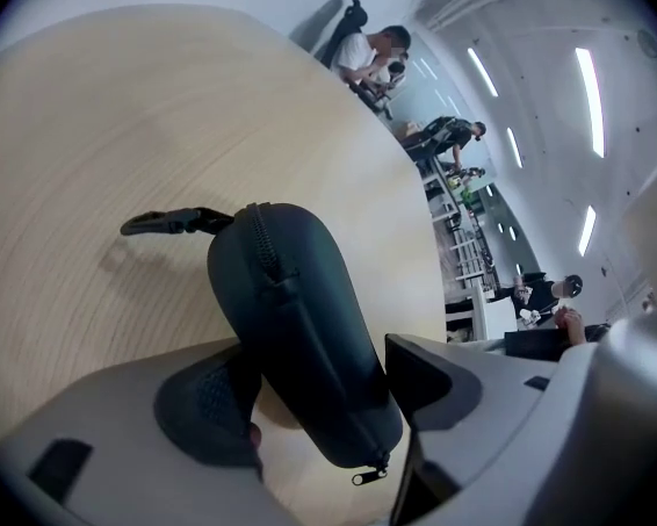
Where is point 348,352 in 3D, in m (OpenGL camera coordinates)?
(0.010, -0.043, -0.080)

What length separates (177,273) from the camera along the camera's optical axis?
80 millimetres

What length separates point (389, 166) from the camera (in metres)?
0.392

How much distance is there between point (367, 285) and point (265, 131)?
204 mm

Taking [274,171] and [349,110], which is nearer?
[274,171]

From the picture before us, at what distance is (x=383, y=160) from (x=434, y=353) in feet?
1.413

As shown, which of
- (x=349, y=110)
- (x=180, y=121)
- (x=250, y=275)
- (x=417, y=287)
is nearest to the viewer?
(x=250, y=275)

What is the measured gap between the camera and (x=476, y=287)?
1.068 metres

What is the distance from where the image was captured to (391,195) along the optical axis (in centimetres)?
33.1

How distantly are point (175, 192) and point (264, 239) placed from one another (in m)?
0.085

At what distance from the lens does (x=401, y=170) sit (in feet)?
1.506

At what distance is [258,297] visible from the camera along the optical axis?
69mm

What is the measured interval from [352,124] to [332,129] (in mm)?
120

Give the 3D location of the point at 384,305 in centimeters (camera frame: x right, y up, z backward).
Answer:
(6.7, -5.2, -20.4)

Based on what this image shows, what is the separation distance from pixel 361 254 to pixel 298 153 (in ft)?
0.458

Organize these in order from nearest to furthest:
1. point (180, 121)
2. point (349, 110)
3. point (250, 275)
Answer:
point (250, 275)
point (180, 121)
point (349, 110)

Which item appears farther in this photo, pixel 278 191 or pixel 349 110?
pixel 349 110

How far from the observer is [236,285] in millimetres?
70

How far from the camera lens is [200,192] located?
3.94 inches

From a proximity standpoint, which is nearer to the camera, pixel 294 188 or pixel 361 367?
pixel 361 367

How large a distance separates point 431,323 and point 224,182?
0.356m

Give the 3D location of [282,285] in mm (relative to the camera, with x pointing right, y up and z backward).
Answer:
(-18, -9, -69)

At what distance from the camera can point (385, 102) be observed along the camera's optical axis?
2109 millimetres
